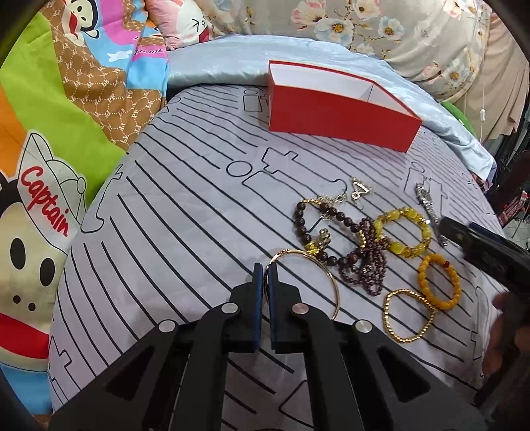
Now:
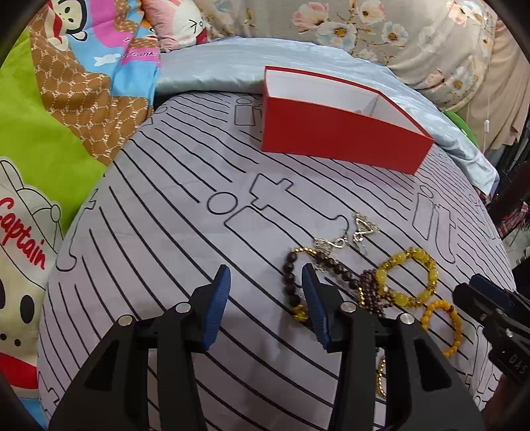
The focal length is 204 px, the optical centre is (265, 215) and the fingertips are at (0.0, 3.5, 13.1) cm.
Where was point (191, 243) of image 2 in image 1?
[215, 198]
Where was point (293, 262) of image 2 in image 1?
[302, 210]
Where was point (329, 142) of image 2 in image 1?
[329, 123]
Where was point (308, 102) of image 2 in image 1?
[310, 89]
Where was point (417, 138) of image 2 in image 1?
[407, 119]
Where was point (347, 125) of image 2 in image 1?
[345, 109]
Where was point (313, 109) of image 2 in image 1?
[315, 95]
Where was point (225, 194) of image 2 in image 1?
[241, 162]
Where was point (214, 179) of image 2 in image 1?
[231, 152]
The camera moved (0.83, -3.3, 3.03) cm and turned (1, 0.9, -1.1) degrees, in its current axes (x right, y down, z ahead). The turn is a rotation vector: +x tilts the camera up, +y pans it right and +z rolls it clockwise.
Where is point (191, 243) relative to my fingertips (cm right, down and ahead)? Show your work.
In image 1: (215, 198)
Lens distortion: small
Without the rotation = (215, 198) rotated by (-1, -0.9, 1.1) degrees = (212, 201)
Disparity in y = 201 - 243 = -42 px
Pixels from centre = 201 - 215 = -14 px
Depth = (focal length · move down - pixels from centre · move ahead) / disparity = (204 · (-3.3) - (-14) · 3.03) / (-42) = (-673.2 - (-42.42)) / (-42) = -630.78 / (-42) = 15.0 cm
Right of the camera ≈ -5.7 cm
Down from the camera ≈ 2.2 cm
Offset = (right, down, depth) - fingertips = (-5.7, 2.2, 15.0) - (0.0, 3.5, 13.1) = (-5.7, -1.3, 1.9) cm
Between the fingers? no
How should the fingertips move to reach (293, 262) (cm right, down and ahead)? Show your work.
In image 1: (302, 210)
Lens distortion: small
Without the rotation = (302, 210) rotated by (-1, -0.9, 1.1) degrees = (299, 214)
Disparity in y = 214 - 262 = -48 px
Pixels from centre = 214 - 215 = -1 px
Depth = (focal length · move down - pixels from centre · move ahead) / disparity = (204 · (-3.3) - (-1) · 3.03) / (-48) = (-673.2 - (-3.03)) / (-48) = -670.17 / (-48) = 14.0 cm
Right of the camera = (x - centre x) · depth / focal length = (293 - 265) · 14.0 / 204 = 1.9 cm
Down from the camera = (y - centre y) · depth / focal length = (262 - 215) · 14.0 / 204 = 3.2 cm
Offset = (right, down, depth) - fingertips = (1.9, 3.2, 14.0) - (0.0, 3.5, 13.1) = (1.9, -0.3, 0.9) cm
Between the fingers? maybe
